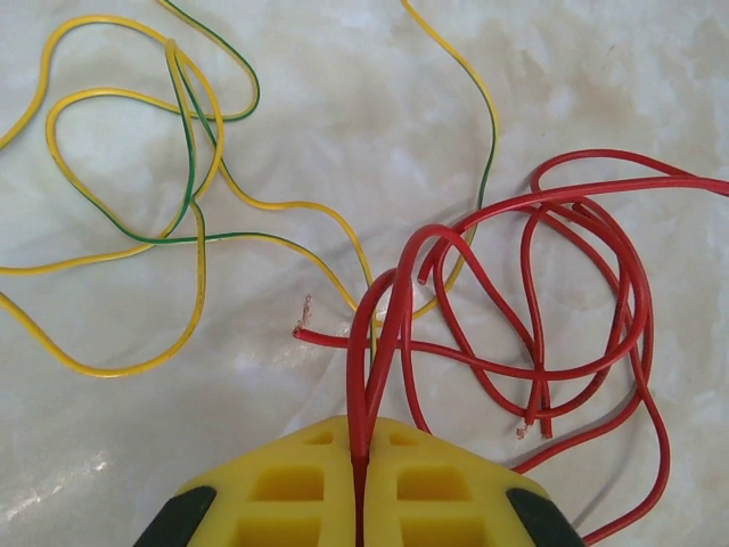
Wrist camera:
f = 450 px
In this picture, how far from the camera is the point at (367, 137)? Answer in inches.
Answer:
6.2 in.
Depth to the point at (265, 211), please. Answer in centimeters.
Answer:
14.3 cm.
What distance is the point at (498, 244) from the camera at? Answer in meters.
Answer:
0.169 m.
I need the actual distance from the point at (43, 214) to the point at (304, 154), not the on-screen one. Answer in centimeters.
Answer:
7.8 cm.
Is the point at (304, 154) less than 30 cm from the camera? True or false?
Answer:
True.
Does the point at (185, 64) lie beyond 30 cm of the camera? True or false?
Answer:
False.
